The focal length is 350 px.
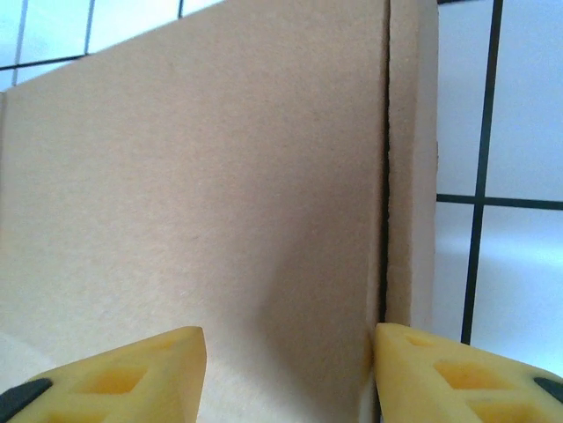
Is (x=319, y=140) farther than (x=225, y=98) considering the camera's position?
No

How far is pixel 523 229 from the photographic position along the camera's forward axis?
0.503 feet

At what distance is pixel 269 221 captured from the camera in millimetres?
115

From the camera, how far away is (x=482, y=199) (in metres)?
0.161

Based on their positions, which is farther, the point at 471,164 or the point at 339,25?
the point at 471,164

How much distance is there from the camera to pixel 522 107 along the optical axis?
0.157 metres

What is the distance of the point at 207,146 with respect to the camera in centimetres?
13.3

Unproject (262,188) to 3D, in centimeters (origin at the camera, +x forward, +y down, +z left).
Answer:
(11.8, -0.9, 0.6)

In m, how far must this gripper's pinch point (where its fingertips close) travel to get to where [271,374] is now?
0.026

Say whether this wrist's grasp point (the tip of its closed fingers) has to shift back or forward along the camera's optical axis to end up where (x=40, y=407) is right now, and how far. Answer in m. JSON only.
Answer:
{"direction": "back", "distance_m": 0.036}

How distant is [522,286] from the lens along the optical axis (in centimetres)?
15.2

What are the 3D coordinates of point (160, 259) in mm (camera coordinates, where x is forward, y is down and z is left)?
(145, 19, 51)

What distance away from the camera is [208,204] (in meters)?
0.131

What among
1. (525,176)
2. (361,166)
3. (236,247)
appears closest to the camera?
(361,166)

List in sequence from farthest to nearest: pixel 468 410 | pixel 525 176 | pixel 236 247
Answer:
1. pixel 525 176
2. pixel 236 247
3. pixel 468 410

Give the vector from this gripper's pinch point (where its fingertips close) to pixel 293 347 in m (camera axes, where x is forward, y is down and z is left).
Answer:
(0.015, 0.007, -0.002)

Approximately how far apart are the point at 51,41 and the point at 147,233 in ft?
0.904

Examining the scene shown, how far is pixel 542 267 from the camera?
0.490 ft

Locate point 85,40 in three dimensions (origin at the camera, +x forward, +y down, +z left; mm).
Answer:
(292, -149, 166)

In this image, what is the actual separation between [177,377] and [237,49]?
4.34 inches

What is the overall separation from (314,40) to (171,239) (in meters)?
0.091

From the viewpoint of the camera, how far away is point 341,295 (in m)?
0.100

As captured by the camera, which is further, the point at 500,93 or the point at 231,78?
the point at 500,93

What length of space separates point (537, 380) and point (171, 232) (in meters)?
0.123

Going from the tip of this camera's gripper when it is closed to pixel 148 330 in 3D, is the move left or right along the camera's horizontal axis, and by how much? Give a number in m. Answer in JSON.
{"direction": "left", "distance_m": 0.059}

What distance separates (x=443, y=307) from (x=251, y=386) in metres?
0.101

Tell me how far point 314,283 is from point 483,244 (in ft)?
0.327
